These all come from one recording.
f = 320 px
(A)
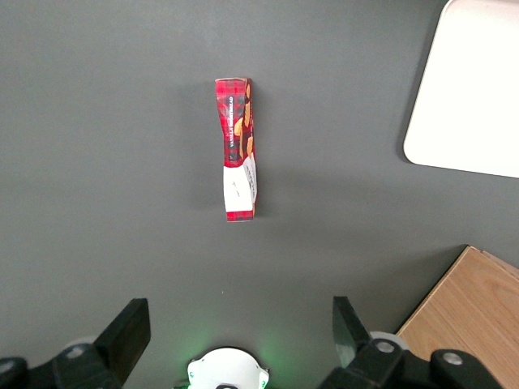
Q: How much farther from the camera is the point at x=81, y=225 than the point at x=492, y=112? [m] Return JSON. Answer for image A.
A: {"value_m": 0.087}
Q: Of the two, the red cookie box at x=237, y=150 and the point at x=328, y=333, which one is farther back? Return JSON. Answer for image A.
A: {"value": "point at x=328, y=333"}
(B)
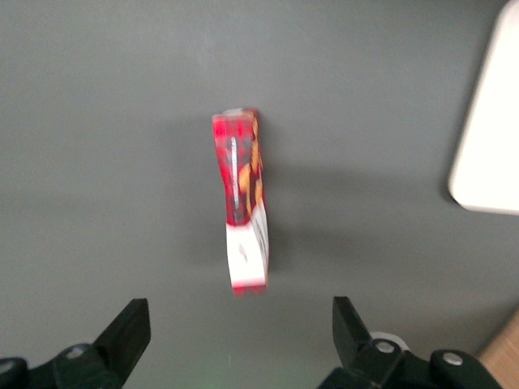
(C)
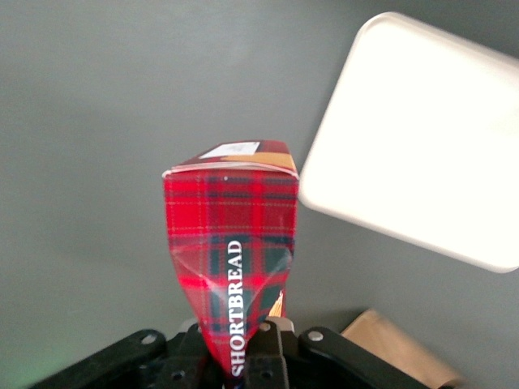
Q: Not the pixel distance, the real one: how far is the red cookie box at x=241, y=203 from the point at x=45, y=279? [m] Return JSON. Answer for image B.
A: {"value_m": 0.370}
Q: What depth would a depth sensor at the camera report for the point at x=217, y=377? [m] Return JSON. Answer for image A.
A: {"value_m": 0.654}
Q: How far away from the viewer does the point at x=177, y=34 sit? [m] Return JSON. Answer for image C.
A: {"value_m": 0.401}
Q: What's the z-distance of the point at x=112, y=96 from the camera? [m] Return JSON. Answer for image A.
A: {"value_m": 0.527}
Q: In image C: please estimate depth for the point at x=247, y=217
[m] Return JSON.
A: {"value_m": 0.092}
